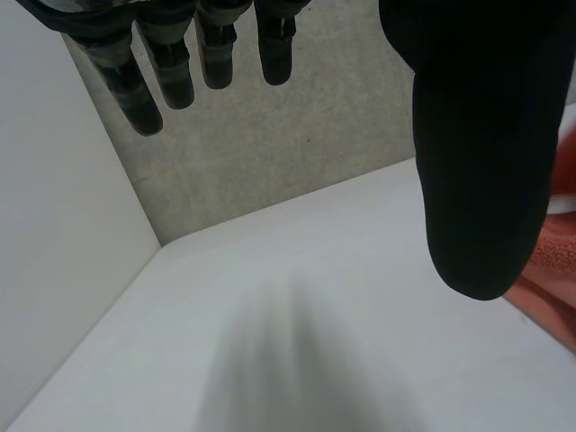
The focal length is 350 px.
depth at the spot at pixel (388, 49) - 64.6 cm
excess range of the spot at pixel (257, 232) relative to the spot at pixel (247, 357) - 30.1 cm
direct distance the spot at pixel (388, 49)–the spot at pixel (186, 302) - 56.1 cm
